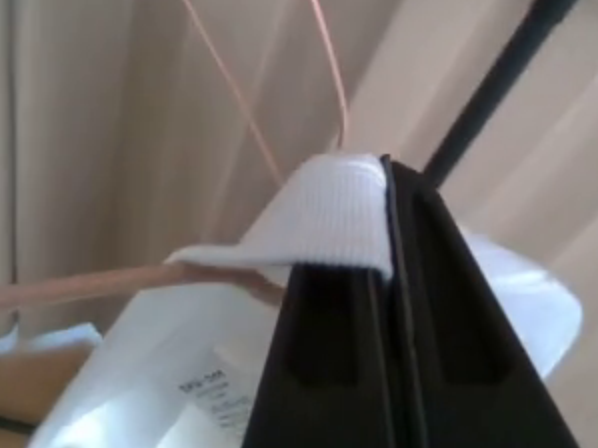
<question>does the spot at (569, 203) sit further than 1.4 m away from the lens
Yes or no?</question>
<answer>No</answer>
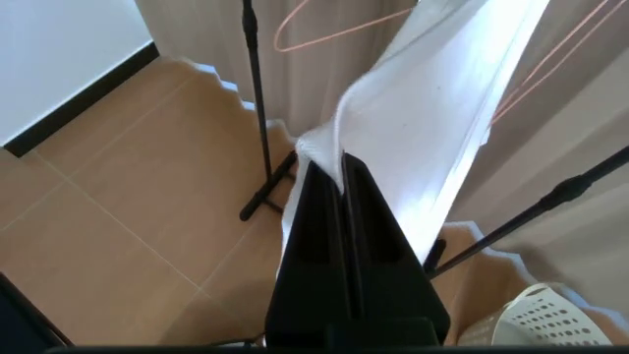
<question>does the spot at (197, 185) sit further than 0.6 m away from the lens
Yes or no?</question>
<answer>Yes</answer>
